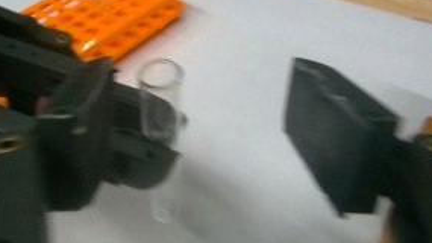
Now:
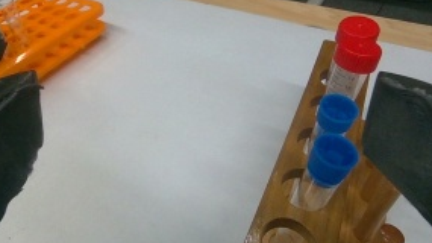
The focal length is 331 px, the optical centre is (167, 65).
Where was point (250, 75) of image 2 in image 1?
[349, 73]
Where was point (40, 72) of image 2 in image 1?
[118, 51]
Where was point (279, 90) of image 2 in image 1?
[385, 94]
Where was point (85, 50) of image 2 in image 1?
[162, 31]
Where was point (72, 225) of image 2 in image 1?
[155, 219]
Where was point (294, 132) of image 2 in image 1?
out of view
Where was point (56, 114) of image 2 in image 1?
hidden
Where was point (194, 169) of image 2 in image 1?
[287, 175]
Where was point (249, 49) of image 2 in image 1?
[346, 42]
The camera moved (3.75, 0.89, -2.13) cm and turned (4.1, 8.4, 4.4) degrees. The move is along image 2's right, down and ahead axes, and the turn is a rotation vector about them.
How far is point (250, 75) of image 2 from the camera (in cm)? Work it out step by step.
In image 1: (349, 73)
Lens distortion: small
Without the rotation = (349, 73) rotated by (-4.1, -8.4, -4.4) degrees = (291, 84)
Disparity in x = 291 - 250 = 41 px
Pixels from centre = 291 - 167 = 124 px
Depth = (focal length * move right - pixels from centre * move ahead) / disparity = (331 * 3.75 - 124 * (-2.13)) / 41 = (1241.25 - (-264.12)) / 41 = 1505.37 / 41 = 36.7 cm
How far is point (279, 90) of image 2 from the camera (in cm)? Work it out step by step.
In image 1: (385, 94)
Lens distortion: small
Without the rotation = (385, 94) rotated by (-4.1, -8.4, -4.4) degrees = (325, 101)
Disparity in x = 325 - 279 = 46 px
Pixels from centre = 325 - 167 = 158 px
Depth = (focal length * move right - pixels from centre * move ahead) / disparity = (331 * 3.75 - 158 * (-2.13)) / 46 = (1241.25 - (-336.54)) / 46 = 1577.79 / 46 = 34.3 cm
